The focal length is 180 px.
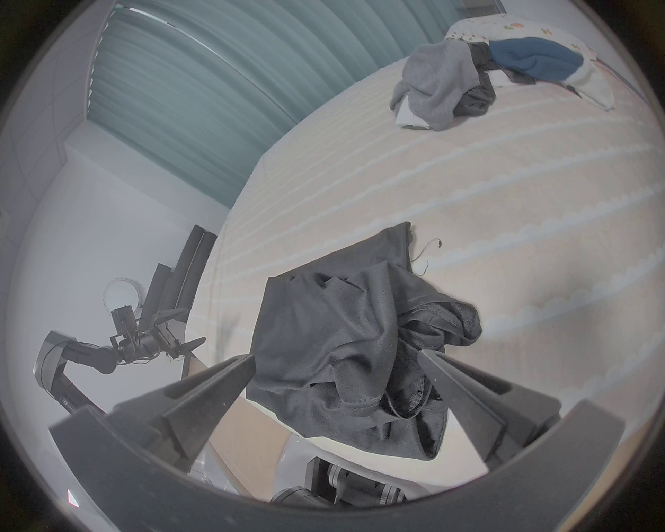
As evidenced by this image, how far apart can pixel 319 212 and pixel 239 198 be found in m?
0.926

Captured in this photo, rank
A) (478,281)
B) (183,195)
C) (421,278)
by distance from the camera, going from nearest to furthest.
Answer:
(478,281) < (421,278) < (183,195)

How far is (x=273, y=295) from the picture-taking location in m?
0.311

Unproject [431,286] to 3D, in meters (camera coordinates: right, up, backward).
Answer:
(0.100, -0.020, -0.166)

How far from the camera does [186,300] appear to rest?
1729 mm

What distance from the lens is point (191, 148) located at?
4.546 feet

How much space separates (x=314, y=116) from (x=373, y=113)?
2.194 feet

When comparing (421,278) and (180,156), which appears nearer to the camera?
(421,278)

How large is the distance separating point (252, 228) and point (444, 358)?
2.065ft

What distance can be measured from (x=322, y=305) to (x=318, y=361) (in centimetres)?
6.8

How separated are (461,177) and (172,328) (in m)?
2.668

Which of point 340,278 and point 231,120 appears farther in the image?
point 231,120

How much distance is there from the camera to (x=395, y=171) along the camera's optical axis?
265mm

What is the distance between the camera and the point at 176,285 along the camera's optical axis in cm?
167.7

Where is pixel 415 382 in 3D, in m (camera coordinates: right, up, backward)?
(0.073, -0.101, -0.131)

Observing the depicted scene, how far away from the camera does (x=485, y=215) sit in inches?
6.10

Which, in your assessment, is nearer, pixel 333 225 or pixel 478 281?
pixel 478 281

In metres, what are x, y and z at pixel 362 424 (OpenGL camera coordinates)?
(0.028, -0.147, -0.132)

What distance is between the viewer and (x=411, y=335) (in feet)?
0.489

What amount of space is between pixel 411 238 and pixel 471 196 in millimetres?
91

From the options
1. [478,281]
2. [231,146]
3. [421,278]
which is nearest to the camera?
[478,281]

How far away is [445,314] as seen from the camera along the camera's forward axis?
13.9 centimetres

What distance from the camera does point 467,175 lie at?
0.182 meters
